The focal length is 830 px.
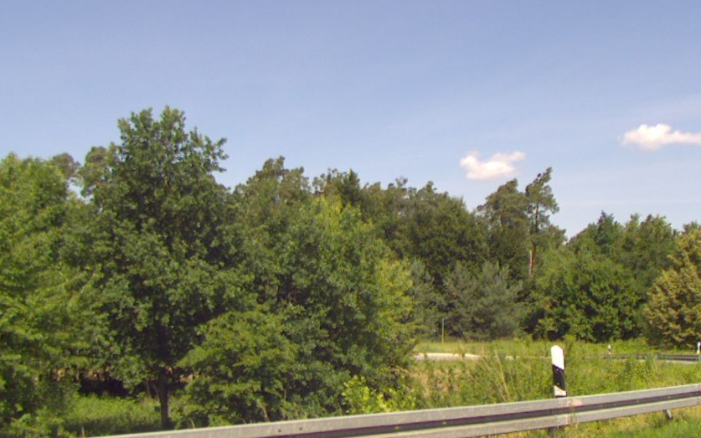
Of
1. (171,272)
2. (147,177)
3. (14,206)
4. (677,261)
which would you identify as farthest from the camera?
(677,261)

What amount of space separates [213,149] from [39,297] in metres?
9.14

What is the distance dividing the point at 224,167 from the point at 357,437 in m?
21.4

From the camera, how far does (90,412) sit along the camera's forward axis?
37.8 meters

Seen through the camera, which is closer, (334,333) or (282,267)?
(282,267)

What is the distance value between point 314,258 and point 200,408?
803cm

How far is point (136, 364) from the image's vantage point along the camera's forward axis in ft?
82.4

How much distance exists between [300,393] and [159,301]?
6.25 metres

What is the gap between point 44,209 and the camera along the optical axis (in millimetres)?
27029

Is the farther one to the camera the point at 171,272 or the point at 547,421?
the point at 171,272

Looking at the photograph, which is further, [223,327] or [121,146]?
[121,146]

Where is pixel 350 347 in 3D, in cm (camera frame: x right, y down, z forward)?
(-3, 421, 2823)

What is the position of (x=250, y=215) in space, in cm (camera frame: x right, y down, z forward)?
(-352, -10, 2932)

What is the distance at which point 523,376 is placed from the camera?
1650 cm

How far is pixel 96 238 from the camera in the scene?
2489 centimetres

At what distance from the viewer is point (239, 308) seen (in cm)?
2554

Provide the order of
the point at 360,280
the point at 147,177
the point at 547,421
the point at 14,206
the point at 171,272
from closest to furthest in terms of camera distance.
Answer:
the point at 547,421, the point at 14,206, the point at 171,272, the point at 147,177, the point at 360,280

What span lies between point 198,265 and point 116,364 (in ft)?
12.8

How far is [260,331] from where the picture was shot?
24.2m

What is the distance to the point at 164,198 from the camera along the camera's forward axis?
1006 inches

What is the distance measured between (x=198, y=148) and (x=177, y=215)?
2231mm

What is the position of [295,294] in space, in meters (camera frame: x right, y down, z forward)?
(-2.02, 2.61, 29.67)

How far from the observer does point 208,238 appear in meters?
27.2
